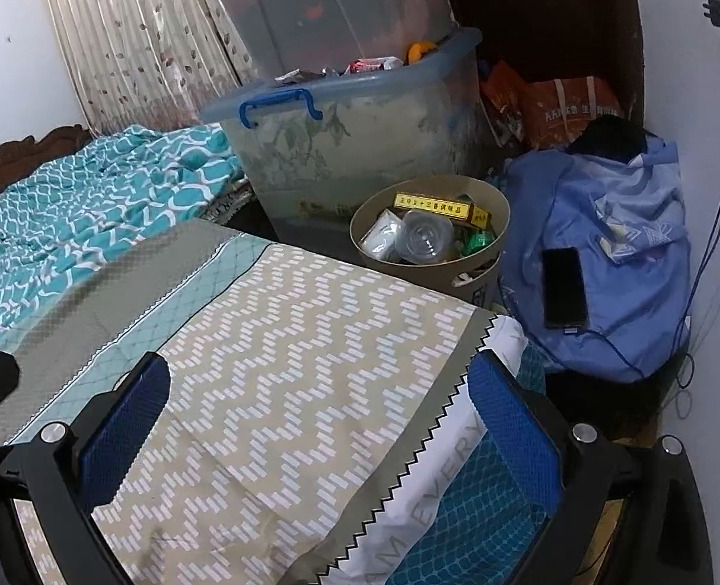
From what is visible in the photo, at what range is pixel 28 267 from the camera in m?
0.83

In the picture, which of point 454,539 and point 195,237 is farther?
point 195,237

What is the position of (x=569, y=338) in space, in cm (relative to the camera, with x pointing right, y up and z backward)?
(35.0, -8.3, -53.8)

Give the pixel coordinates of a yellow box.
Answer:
[432,206]

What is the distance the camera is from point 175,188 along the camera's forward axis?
814mm

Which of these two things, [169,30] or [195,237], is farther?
[169,30]

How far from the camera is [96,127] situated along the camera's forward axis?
186.7 centimetres

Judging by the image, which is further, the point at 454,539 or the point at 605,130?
the point at 605,130

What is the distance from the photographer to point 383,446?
24.3 centimetres

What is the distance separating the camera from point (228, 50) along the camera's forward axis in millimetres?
1163

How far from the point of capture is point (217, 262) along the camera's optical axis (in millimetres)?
486

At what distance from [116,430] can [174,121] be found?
6.433 feet

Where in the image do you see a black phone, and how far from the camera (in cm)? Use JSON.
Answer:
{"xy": [565, 286], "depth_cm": 58.5}

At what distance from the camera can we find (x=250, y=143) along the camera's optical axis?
630 mm

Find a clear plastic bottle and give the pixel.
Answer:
[423,236]

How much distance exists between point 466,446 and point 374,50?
54.8 cm

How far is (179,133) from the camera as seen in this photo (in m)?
1.14

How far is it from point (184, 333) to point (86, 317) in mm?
248

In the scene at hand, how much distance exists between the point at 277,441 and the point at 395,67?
0.50 m

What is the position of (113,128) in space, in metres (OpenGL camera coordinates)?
(-1.585, 1.045, -1.803)
